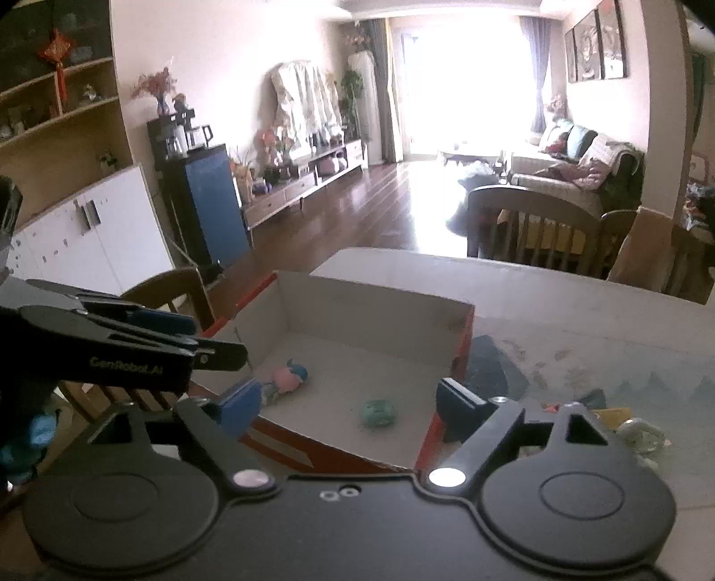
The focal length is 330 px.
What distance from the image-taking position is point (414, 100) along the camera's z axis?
4.236 meters

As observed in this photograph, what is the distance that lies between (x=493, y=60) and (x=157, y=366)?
518.0 centimetres

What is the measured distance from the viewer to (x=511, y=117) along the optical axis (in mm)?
3773

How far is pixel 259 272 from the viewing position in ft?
7.803

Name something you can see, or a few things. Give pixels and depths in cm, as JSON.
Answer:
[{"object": "green round toy", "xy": [379, 412], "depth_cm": 36.1}]

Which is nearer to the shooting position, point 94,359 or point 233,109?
point 94,359

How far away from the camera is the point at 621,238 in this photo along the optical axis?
80.7 centimetres

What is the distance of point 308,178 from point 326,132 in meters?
0.997

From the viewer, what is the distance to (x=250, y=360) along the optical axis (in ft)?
1.490

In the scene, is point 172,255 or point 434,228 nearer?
point 172,255

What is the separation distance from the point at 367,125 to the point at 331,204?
1.856m

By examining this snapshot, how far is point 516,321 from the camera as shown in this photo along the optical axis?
484 mm

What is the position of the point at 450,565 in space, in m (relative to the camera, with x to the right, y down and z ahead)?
(0.015, 0.038, 0.036)

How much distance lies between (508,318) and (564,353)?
112 mm

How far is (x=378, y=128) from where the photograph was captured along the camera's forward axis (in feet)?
14.504

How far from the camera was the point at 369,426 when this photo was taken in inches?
14.28

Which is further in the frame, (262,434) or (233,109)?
(233,109)

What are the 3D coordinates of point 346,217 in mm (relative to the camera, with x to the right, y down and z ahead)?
(-32, -842, 3065)
